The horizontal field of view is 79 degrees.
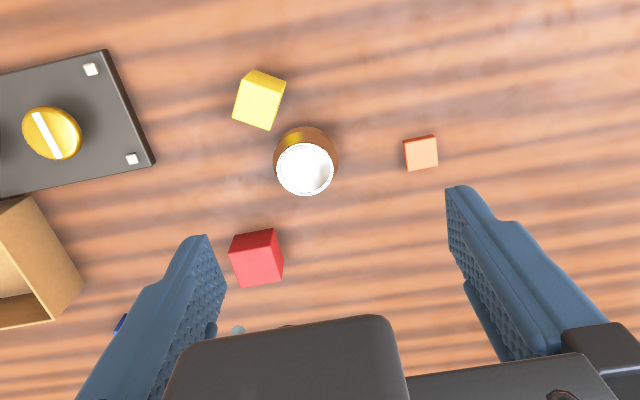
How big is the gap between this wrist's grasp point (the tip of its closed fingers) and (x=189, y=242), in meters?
0.055

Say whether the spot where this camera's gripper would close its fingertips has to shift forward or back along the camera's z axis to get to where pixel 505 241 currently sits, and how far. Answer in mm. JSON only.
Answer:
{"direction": "back", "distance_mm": 48}

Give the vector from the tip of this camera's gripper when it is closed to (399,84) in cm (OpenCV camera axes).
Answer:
(6.3, -11.3, 16.5)

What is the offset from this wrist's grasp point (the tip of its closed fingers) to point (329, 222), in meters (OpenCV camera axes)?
(0.006, 0.006, 0.225)

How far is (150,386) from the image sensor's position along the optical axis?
9.6 centimetres

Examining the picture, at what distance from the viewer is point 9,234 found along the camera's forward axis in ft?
1.102

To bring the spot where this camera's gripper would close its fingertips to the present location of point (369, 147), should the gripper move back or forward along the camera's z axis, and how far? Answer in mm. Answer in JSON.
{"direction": "forward", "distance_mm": 190}

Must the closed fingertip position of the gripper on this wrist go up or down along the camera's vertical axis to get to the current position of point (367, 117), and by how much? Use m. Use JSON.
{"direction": "up", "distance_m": 0.088}

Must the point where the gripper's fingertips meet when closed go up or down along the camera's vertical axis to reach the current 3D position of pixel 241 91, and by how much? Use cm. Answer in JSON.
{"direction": "up", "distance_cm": 9.4}

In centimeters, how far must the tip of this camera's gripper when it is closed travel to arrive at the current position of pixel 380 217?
22.9

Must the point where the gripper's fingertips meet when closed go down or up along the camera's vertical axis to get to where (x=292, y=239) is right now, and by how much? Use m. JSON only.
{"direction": "down", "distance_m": 0.024}

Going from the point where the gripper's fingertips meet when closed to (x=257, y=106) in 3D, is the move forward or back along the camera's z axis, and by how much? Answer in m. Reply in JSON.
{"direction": "forward", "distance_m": 0.123}

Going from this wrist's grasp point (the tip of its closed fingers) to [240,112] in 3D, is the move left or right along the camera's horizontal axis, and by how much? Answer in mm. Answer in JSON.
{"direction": "left", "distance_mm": 62}

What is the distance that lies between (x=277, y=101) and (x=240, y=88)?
2.7 cm

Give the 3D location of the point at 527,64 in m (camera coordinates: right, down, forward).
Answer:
(0.170, -0.111, 0.316)

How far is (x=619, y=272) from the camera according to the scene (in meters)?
0.411

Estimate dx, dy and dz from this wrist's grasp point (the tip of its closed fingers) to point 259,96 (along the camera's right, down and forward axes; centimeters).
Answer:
(-4.7, -9.1, 12.0)

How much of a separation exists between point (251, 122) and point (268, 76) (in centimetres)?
5.0

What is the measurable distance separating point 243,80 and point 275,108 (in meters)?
0.029

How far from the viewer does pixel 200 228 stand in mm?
385
